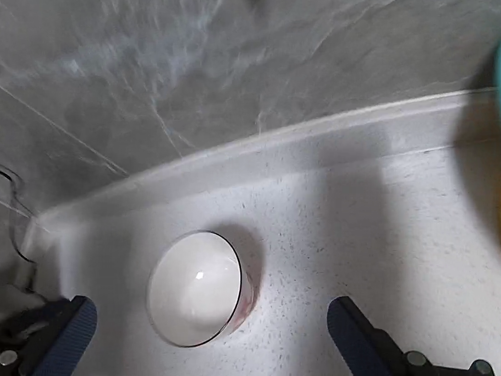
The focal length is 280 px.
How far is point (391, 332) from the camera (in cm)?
19.5
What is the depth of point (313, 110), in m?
0.238
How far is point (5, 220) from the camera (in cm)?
61.6
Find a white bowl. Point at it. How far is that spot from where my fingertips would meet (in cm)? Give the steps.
Where the fingertips would meet: pixel (212, 295), depth: about 12.9 cm
White bowl: pixel (201, 290), depth: about 33.9 cm
Ahead = object depth - fingertip depth = 33.9 - 12.9 = 21.0 cm
Right of the fingertips: about -1.3 cm
Down from the fingertips: about 5.2 cm
Total distance = sqrt(ahead^2 + right^2 + down^2) = sqrt(21.0^2 + (-1.3)^2 + 5.2^2) = 21.7 cm
